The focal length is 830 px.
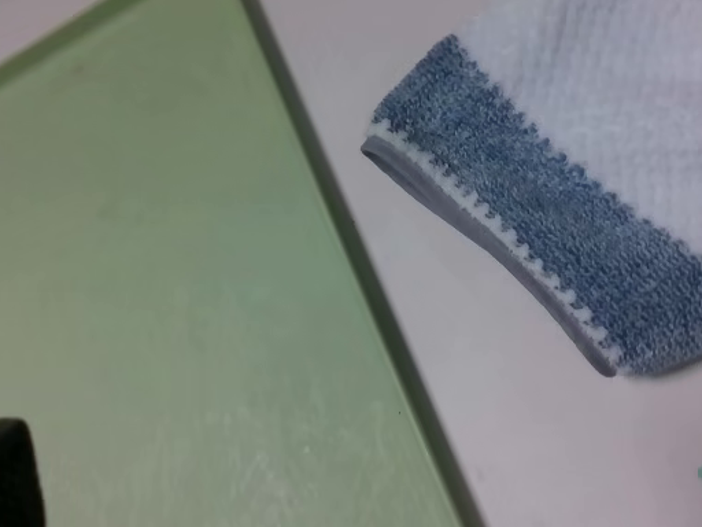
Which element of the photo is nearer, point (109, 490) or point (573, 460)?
point (109, 490)

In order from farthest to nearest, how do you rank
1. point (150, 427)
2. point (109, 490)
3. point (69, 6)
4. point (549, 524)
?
point (69, 6) → point (150, 427) → point (549, 524) → point (109, 490)

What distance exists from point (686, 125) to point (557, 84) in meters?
0.051

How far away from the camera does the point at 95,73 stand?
463 mm

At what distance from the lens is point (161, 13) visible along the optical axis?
1.498 feet

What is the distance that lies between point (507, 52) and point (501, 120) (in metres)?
0.028

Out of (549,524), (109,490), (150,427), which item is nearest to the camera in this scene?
(109,490)

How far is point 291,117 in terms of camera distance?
1.351ft

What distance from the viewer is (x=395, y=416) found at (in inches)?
14.17

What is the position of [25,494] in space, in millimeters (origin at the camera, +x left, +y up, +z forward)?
(39, -28, 100)

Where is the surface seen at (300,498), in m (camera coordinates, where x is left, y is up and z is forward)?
(0.022, -0.103, 0.366)

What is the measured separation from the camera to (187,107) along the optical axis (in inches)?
17.15

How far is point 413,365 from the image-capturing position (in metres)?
0.363

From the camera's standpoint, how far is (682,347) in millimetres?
303

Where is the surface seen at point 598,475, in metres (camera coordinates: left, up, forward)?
(-0.097, -0.083, 0.328)

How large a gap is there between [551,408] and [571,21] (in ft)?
0.511

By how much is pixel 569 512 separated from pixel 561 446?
0.025m

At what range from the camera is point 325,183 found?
398mm

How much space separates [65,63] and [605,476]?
0.356 metres

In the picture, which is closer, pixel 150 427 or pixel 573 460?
pixel 573 460

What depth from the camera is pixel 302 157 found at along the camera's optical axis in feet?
1.324

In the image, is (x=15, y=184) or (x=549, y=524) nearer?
(x=549, y=524)

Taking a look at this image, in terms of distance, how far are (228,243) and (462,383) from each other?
135mm
